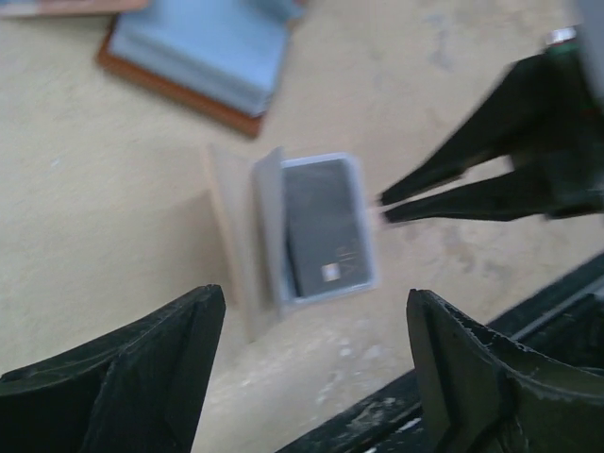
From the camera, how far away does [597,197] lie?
0.472ft

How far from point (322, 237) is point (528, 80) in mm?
160

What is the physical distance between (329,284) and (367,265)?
31 mm

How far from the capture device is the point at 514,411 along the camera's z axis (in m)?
0.06

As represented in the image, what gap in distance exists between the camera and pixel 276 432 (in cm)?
27.5

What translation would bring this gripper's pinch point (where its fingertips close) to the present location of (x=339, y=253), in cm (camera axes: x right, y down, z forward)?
(2.1, -0.7, 13.1)

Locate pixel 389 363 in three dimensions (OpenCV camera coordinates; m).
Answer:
(0.069, 0.109, 0.316)

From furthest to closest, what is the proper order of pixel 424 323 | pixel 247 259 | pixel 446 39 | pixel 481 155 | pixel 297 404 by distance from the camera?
pixel 446 39, pixel 297 404, pixel 247 259, pixel 481 155, pixel 424 323

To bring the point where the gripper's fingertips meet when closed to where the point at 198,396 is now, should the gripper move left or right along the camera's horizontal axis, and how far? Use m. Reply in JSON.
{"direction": "left", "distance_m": 0.035}

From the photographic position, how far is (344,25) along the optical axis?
329 mm

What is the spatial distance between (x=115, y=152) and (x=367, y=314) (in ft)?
0.68

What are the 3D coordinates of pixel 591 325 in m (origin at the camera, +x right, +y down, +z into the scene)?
(0.310, 0.106, 0.409)

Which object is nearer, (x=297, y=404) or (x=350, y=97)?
(x=297, y=404)

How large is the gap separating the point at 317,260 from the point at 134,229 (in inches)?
4.53

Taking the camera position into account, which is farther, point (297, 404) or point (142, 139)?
point (297, 404)

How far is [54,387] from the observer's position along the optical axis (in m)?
0.06

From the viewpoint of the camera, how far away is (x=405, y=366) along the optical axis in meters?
0.32

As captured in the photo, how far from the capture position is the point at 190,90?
0.26m

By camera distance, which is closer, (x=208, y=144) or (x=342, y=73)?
(x=208, y=144)

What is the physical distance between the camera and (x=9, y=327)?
222 millimetres

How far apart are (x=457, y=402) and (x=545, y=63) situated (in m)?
0.13

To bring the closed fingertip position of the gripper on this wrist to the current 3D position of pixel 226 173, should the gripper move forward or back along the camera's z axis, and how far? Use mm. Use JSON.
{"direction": "forward", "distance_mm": 73}

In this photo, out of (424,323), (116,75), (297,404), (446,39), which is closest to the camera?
(424,323)

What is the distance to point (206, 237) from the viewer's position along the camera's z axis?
0.27 m

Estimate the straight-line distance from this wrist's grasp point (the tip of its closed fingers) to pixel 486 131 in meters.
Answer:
0.11

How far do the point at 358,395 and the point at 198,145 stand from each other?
213 millimetres

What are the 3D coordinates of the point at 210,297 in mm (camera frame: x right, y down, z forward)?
(-29, 23, 135)
